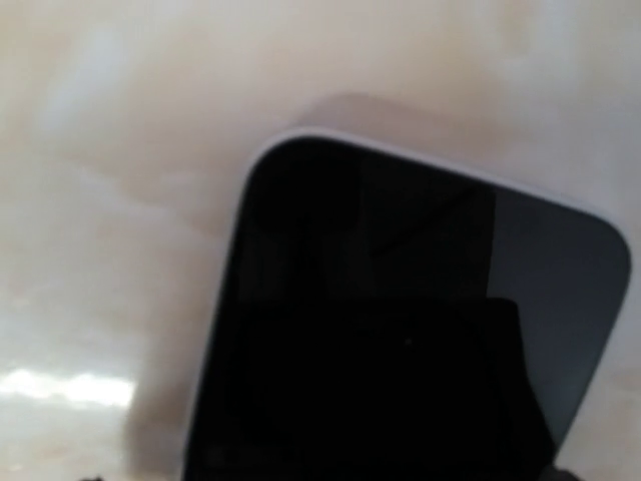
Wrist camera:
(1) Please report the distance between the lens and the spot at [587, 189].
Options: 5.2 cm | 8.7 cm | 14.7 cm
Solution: 8.7 cm
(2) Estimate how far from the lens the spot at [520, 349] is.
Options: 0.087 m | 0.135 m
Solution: 0.087 m
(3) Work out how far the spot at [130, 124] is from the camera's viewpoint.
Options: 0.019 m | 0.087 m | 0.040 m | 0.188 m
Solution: 0.087 m
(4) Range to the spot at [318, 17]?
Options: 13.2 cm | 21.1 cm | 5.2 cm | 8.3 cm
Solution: 8.3 cm
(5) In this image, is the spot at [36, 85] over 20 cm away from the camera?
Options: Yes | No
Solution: No
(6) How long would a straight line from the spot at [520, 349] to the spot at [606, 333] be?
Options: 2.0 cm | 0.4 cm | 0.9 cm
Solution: 2.0 cm
